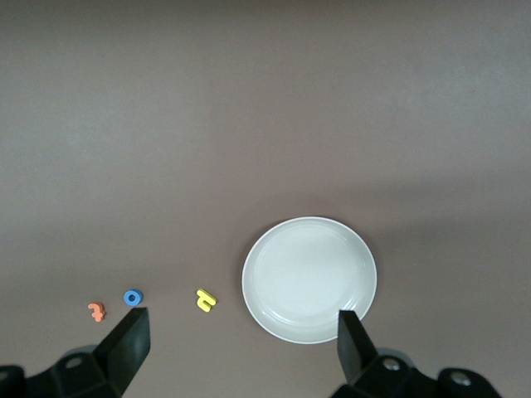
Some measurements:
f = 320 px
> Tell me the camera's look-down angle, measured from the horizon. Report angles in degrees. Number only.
81
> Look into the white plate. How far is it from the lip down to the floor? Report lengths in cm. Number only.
1.8
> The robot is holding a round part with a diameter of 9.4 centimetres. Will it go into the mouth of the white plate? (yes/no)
Yes.
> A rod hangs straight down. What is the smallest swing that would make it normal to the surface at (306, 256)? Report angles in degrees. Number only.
1
